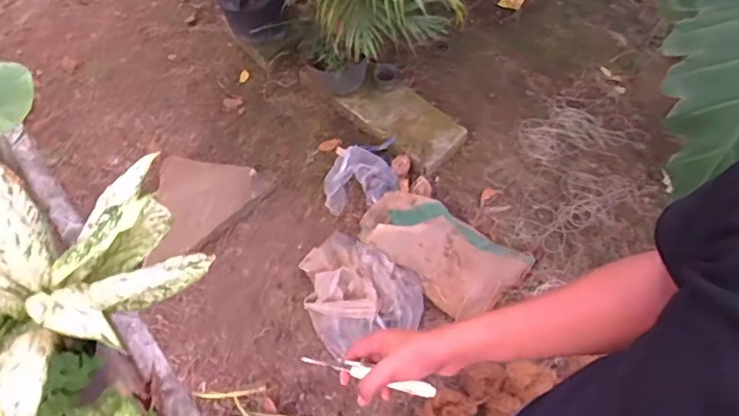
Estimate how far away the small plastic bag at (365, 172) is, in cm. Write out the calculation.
Edge pixels: (324, 191), (398, 177)
Real size ~ 24.8 cm
Size in the image = sqrt((398 - 324)**2 + (191 - 177)**2) = 75 px
Focal length ~ 550 px
Distance from the camera = focal length * real size / size in the image = 550 * 24.8 / 75 = 181.9 cm
